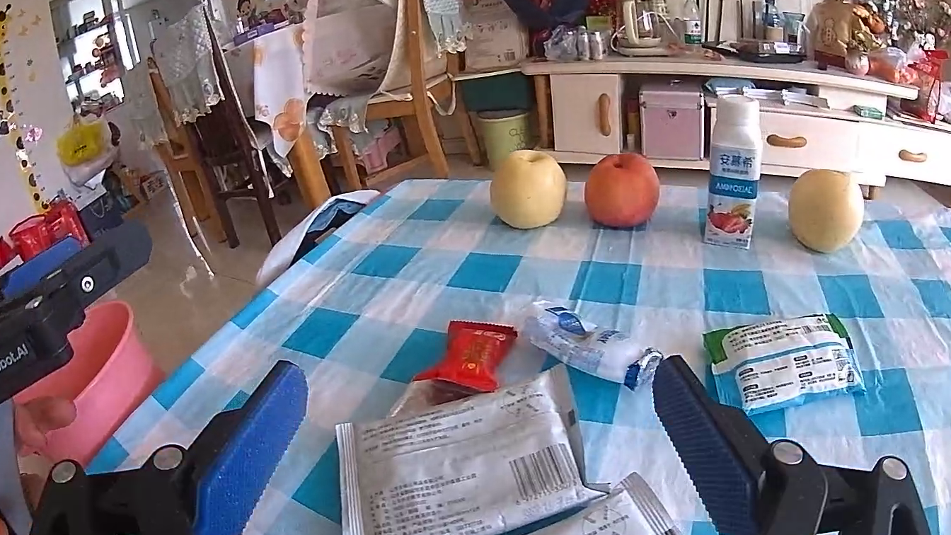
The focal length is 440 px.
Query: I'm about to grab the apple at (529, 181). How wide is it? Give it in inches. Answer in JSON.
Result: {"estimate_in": 3.0}
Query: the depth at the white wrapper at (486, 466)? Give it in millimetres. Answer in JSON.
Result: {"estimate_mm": 208}
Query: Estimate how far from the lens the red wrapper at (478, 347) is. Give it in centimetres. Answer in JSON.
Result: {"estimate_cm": 28.1}
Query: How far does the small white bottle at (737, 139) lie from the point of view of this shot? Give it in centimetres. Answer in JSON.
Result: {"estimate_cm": 31.7}
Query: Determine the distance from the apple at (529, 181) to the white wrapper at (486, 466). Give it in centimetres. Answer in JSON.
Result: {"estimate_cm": 28.1}
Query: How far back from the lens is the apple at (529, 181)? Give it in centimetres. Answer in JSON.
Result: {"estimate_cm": 42.1}
